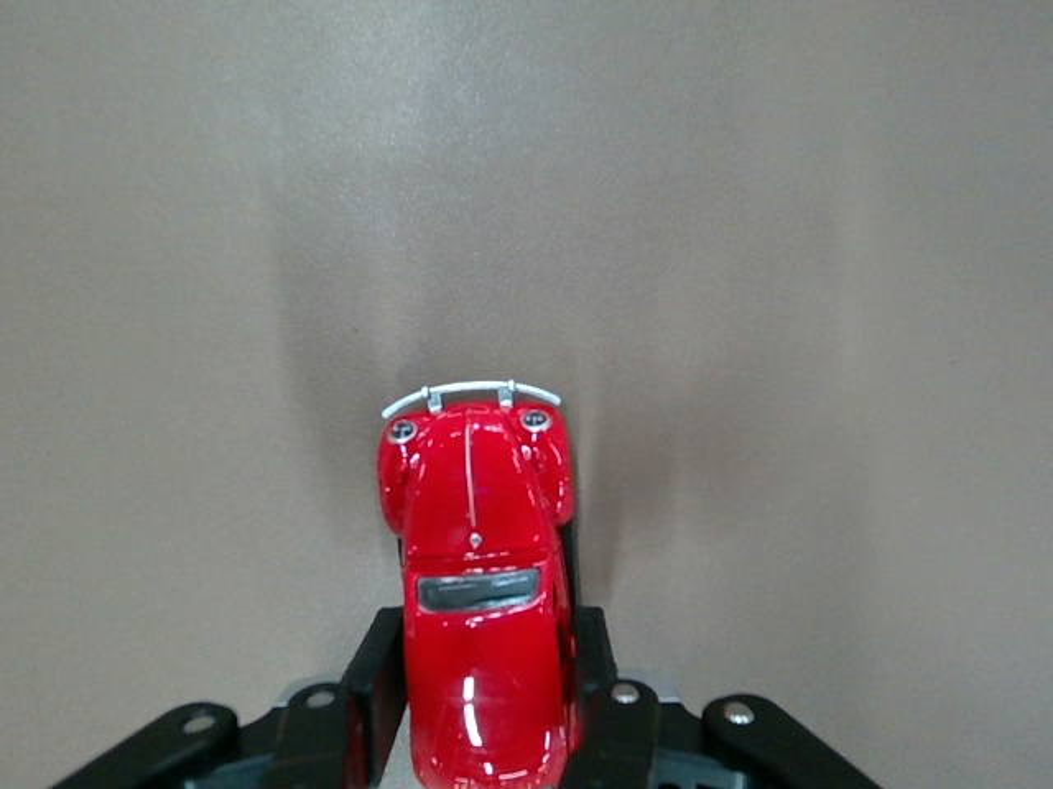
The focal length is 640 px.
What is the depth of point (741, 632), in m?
0.17
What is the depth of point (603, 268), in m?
0.16
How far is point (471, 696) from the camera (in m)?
0.13
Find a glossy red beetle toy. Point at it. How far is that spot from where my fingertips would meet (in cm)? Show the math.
Where the fingertips would meet: pixel (491, 642), depth ≈ 16.4 cm
Glossy red beetle toy: pixel (473, 467), depth ≈ 13.7 cm
Forward = object depth - fingertip depth = 13.7 - 16.4 = -2.7 cm
Right of the fingertips ≈ -0.2 cm
Down from the fingertips ≈ -4.8 cm
Straight-line distance = √(forward² + right² + down²) = √((-2.7)² + (-0.2)² + (-4.8)²) = 5.5 cm
